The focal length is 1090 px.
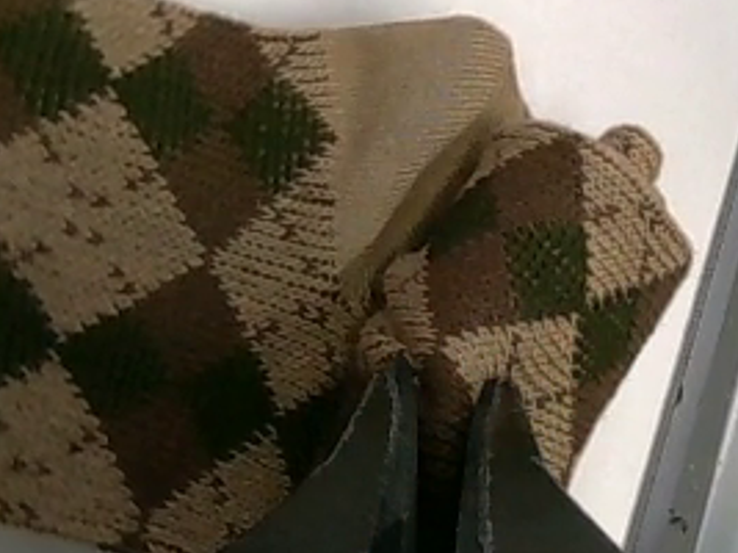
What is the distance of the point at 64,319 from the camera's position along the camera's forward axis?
0.146m

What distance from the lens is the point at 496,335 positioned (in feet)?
0.459

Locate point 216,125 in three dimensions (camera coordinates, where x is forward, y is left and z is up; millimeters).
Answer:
(158, 21, 21)

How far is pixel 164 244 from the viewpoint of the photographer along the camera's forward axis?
153 millimetres

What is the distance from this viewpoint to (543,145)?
15.0 centimetres

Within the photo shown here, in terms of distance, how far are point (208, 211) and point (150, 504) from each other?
41mm

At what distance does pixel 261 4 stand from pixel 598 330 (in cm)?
7.8

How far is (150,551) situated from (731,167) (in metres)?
0.151

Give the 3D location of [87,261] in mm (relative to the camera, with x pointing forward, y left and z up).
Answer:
(148, 37, 2)

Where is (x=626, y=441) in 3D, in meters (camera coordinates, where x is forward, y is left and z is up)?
(0.203, -0.049, -0.032)

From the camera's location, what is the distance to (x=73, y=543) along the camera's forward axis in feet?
0.489

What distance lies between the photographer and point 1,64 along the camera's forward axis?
5.76 inches

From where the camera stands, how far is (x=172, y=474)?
150mm

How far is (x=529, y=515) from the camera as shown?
0.309 ft

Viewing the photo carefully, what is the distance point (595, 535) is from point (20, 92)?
9.7 centimetres

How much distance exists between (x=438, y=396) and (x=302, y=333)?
3.1 cm

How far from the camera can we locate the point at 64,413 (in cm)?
14.5

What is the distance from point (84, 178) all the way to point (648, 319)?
0.079 metres
